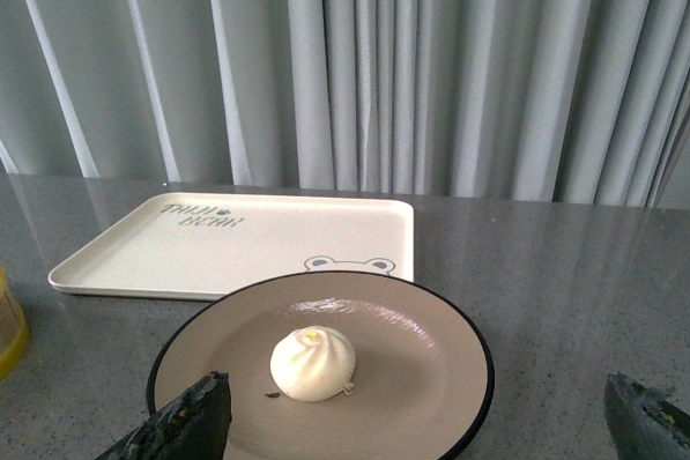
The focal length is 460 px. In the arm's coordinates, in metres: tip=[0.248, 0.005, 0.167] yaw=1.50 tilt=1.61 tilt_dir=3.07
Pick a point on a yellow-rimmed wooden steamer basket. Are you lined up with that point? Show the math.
Yellow-rimmed wooden steamer basket: at (14, 328)
Where the gripper would land if lowered straight down: below the picture
Error right in the picture ≈ -0.306 m
Error up in the picture ≈ 0.238 m
Picture right, in the arm's axes = (cos(yaw), sin(yaw)) = (cos(1.50), sin(1.50)) = (0.071, 0.997)
Picture up, in the arm's axes = (-sin(yaw), cos(yaw)) = (-0.997, 0.071)
Move = error right · picture right + error up · picture up = -0.306 · (0.071, 0.997) + 0.238 · (-0.997, 0.071) = (-0.259, -0.288) m
Target = tip + move = (0.248, 0.005) + (-0.259, -0.288) = (-0.011, -0.283) m
Length of the move = √((-0.259)² + (-0.288)²) = 0.387 m
Lined up (within 0.02 m)? 0.387 ≥ 0.02, so no
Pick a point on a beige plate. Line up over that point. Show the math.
Beige plate: at (348, 450)
Where the gripper would land if lowered straight down: below the picture
Error right in the picture ≈ -0.025 m
Error up in the picture ≈ 0.124 m
Picture right, in the arm's axes = (cos(yaw), sin(yaw)) = (cos(1.50), sin(1.50)) = (0.071, 0.997)
Picture up, in the arm's axes = (-sin(yaw), cos(yaw)) = (-0.997, 0.071)
Move = error right · picture right + error up · picture up = -0.025 · (0.071, 0.997) + 0.124 · (-0.997, 0.071) = (-0.125, -0.016) m
Target = tip + move = (0.248, 0.005) + (-0.125, -0.016) = (0.123, -0.011) m
Length of the move = √((-0.125)² + (-0.016)²) = 0.126 m
Lined up before the move (within 0.02 m)? 0.126 ≥ 0.02, so no
